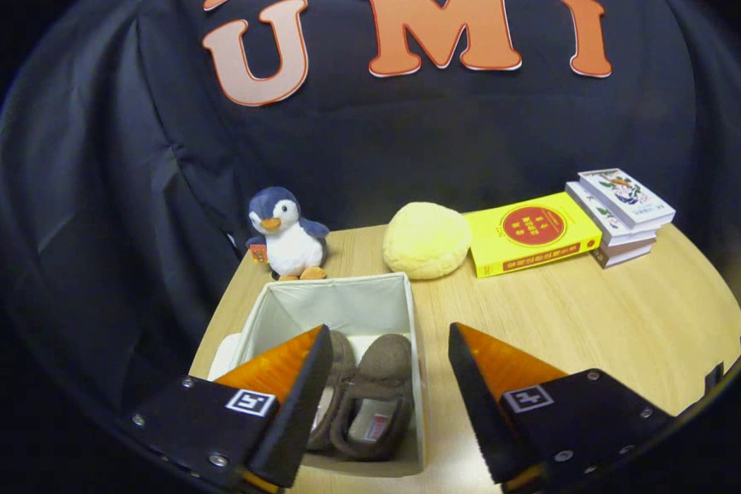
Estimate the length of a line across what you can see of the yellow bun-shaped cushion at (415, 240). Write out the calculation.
Real size ≈ 15.6 cm
Edges: (383, 240), (471, 240)
Apparent size = 471 - 383 = 88 px
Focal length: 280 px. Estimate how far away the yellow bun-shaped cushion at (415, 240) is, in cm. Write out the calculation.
Depth = focal length · real size / apparent size = 280 · 15.6 / 88 = 49.6 cm
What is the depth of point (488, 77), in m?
0.557
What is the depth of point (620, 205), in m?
0.453
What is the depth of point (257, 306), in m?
0.305
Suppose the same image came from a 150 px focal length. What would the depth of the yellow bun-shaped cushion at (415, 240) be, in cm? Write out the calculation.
Depth = focal length · real size / apparent size = 150 · 15.6 / 88 = 26.6 cm
